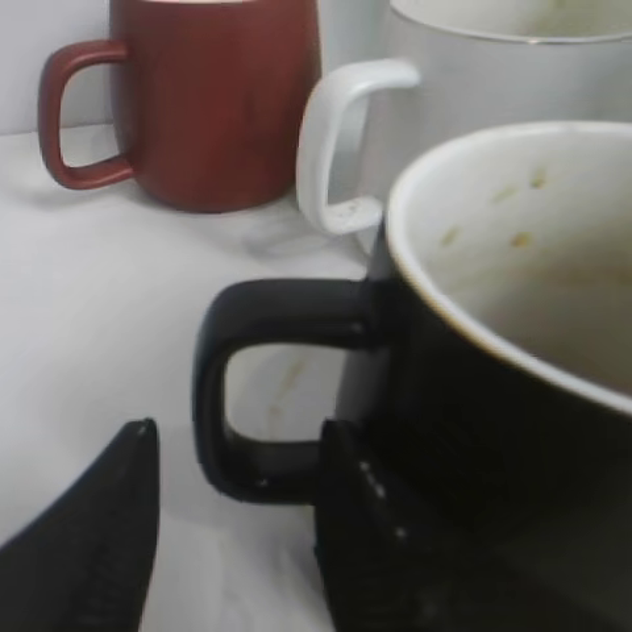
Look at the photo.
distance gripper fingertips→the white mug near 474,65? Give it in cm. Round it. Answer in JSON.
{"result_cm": 13}

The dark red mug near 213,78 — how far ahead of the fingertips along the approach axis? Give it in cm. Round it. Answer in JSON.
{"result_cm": 14}

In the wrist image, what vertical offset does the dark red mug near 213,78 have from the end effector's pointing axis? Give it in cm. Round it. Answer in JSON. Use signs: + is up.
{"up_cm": 6}

